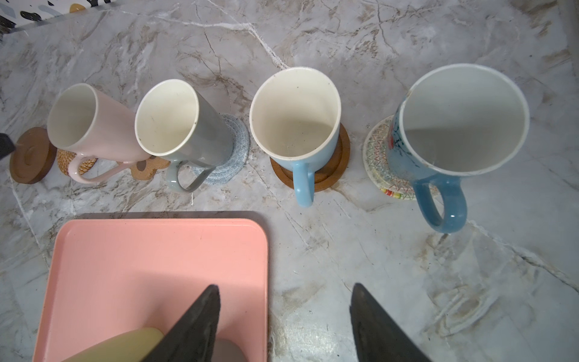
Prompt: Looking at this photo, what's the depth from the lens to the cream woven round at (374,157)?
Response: I'd say 10.1 in.

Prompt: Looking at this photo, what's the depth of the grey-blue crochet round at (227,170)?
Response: I'd say 12.0 in.

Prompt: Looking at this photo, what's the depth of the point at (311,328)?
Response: I'd say 9.7 in.

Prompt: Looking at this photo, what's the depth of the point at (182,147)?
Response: I'd say 8.1 in.

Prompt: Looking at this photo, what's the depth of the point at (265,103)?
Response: I'd say 7.9 in.

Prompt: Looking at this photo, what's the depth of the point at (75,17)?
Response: I'd say 18.6 in.

